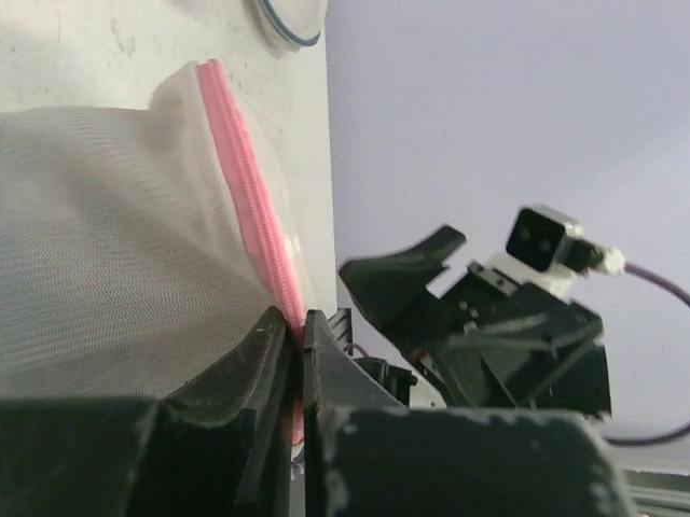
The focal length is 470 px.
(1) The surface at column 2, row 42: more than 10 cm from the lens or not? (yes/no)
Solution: yes
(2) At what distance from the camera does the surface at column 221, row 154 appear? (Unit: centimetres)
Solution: About 13.3 cm.
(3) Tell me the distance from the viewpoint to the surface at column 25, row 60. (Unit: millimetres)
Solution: About 240 mm.
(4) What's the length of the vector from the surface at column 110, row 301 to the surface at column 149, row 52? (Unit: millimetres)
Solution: My estimate is 261 mm.
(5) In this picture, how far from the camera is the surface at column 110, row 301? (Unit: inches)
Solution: Roughly 6.0 in from the viewpoint.
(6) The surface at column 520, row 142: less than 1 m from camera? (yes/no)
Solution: yes
